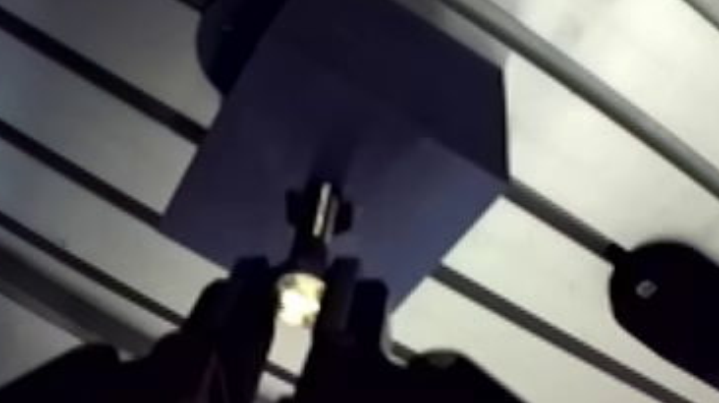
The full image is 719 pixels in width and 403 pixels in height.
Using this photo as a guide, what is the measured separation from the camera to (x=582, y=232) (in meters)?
0.294

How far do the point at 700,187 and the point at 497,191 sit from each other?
114 millimetres

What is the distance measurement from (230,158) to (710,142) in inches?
6.69

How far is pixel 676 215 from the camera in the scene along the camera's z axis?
27.4cm

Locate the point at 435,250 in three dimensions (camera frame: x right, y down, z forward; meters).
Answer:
(0.021, 0.014, 0.211)

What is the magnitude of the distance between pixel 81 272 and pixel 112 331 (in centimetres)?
3.4

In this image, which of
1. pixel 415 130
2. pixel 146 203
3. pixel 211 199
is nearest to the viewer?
pixel 415 130

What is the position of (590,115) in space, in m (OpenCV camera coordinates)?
(0.081, -0.031, 0.255)

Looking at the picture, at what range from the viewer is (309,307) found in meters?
0.177

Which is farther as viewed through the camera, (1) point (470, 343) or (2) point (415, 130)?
(1) point (470, 343)

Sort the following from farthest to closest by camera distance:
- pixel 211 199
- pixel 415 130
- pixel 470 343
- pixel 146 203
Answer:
pixel 470 343
pixel 146 203
pixel 211 199
pixel 415 130

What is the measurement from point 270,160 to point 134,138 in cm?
11.1

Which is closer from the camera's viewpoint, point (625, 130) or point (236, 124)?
point (236, 124)

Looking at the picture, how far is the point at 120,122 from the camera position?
0.286 meters

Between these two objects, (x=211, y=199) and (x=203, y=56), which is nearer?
(x=211, y=199)

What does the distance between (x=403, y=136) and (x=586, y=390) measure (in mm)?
202

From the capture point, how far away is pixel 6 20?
271 millimetres

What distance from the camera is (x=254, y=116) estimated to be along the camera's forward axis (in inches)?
7.66

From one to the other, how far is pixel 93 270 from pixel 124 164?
0.073 metres

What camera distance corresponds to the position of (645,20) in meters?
0.232

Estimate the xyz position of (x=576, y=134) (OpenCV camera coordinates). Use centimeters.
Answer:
(7.7, -2.4, 26.1)

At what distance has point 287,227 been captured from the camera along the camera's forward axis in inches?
8.41

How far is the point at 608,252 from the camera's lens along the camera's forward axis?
0.297 metres
